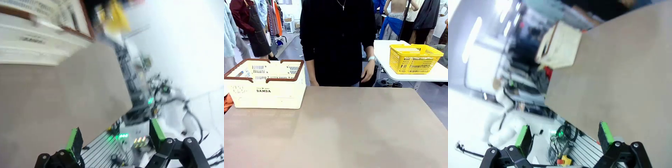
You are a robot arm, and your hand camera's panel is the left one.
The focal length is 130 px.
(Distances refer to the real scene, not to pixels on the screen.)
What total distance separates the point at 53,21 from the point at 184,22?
368.4 centimetres

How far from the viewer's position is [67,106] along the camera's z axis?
0.481m

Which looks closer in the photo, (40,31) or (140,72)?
(40,31)

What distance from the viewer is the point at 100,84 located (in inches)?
30.77

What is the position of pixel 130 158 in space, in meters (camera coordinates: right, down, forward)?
(0.178, 0.712, 1.089)

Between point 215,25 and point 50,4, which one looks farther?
point 215,25

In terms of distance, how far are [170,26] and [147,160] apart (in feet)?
11.289

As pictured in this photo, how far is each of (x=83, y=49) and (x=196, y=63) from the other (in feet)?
11.256

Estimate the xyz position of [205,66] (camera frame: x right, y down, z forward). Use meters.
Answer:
(2.566, -0.510, 2.914)

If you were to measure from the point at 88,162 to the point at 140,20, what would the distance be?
155.61 inches

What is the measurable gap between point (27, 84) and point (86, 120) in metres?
0.300

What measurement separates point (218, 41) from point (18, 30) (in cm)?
404.6

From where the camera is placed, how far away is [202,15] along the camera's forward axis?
2.617 m

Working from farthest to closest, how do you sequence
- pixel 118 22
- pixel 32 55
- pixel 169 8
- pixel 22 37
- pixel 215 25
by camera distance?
pixel 169 8
pixel 215 25
pixel 118 22
pixel 32 55
pixel 22 37

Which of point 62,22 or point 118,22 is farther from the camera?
point 118,22

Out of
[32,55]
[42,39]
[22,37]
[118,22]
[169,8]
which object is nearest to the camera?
[22,37]

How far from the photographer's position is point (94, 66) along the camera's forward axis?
0.776 meters

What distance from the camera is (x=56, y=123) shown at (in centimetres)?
40.6

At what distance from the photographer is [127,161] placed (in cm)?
101.3

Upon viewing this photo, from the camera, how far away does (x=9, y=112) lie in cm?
26.8

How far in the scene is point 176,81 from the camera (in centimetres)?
342.7

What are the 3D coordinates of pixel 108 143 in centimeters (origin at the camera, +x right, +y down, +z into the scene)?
(-2.6, 43.1, 87.5)

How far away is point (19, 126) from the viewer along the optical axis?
0.923 ft
